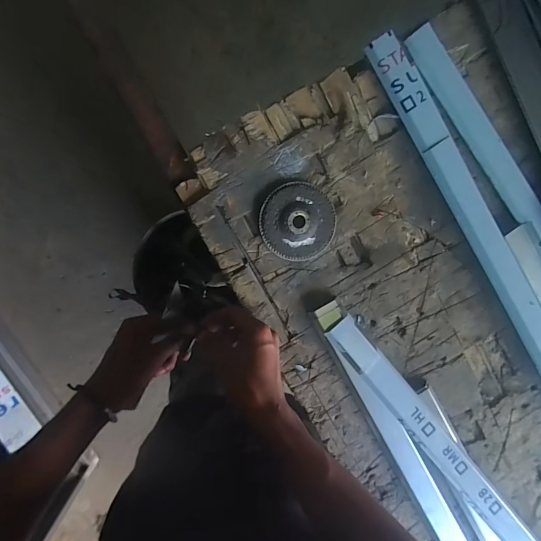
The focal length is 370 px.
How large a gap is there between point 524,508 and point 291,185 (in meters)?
0.57

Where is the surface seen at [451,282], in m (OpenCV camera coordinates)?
(0.242, 0.016, 0.489)

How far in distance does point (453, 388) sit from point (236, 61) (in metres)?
1.16

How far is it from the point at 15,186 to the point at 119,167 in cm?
32.8

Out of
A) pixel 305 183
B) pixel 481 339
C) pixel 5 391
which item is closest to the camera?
pixel 305 183

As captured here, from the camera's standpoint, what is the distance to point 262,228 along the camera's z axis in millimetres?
448

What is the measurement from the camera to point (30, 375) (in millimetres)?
1215

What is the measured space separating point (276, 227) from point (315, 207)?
54mm

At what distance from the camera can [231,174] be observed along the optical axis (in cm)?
43.8

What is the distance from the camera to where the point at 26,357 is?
121.8cm

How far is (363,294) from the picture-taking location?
18.92 inches

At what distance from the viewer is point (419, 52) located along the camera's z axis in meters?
0.45

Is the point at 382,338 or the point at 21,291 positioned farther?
the point at 21,291

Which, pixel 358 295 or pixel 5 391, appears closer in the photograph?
pixel 358 295

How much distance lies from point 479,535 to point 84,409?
1.839ft

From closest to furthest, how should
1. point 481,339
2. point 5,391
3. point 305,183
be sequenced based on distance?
point 305,183
point 481,339
point 5,391

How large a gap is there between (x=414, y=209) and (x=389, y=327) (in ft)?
0.52

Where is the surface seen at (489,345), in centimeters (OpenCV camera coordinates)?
(30.2, 10.3, 50.5)

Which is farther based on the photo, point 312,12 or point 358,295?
point 312,12

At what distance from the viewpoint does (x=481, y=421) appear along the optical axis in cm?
51.3

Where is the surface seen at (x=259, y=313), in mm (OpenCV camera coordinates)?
(-14, 55, 465)

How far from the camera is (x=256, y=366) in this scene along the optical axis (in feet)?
1.23

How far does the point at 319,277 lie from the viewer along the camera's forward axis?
47.0cm
